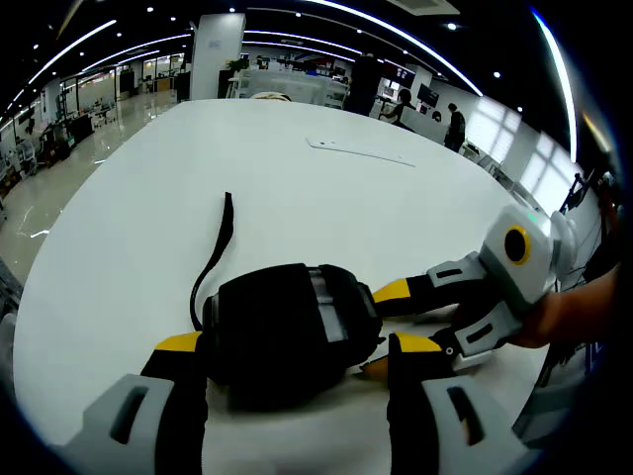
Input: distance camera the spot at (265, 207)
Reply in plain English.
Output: Approximately 23.2 cm.
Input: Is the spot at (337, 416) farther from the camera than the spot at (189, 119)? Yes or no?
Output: No.
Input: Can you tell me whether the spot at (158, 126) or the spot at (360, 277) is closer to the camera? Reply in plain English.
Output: The spot at (360, 277) is the nearer one.
